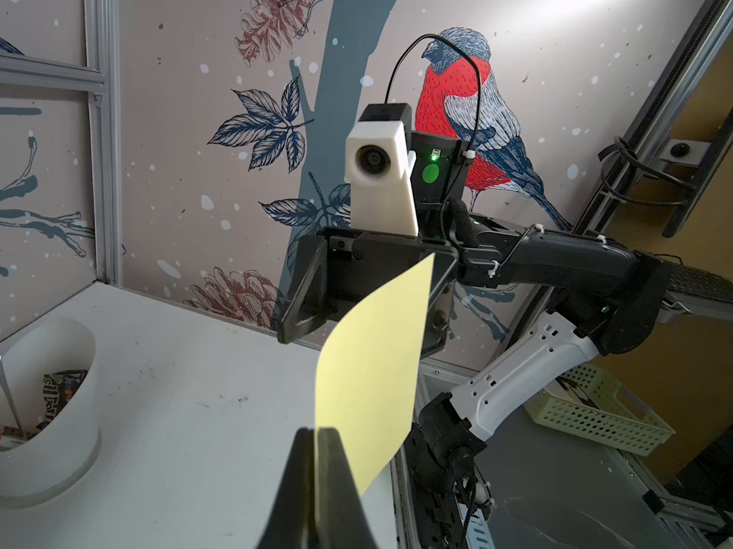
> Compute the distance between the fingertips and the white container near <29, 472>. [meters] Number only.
0.432
